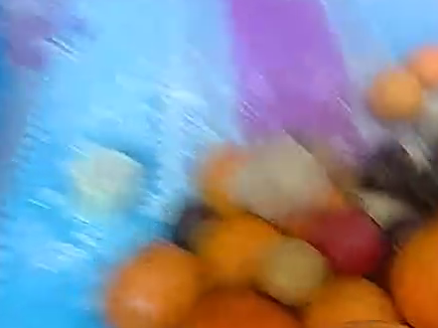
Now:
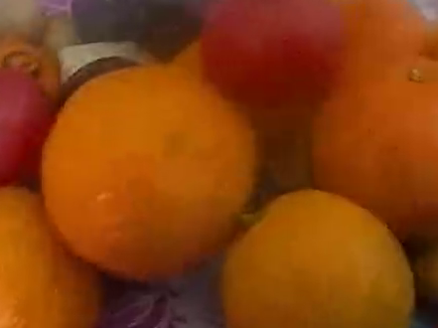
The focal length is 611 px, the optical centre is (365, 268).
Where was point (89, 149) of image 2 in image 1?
[433, 270]
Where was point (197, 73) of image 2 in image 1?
out of view
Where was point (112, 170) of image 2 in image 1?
out of view
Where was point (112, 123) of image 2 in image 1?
out of view
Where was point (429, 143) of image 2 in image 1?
out of view
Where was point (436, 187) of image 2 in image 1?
out of view
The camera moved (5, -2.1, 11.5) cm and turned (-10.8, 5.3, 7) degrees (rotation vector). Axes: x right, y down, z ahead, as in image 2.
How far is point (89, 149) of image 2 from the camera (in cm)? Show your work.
In image 1: (433, 270)
Lens distortion: too large to triangulate
Depth ≈ 9.7 cm
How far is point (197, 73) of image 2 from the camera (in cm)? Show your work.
In image 1: out of view, so can't triangulate
Depth ≈ 11.0 cm
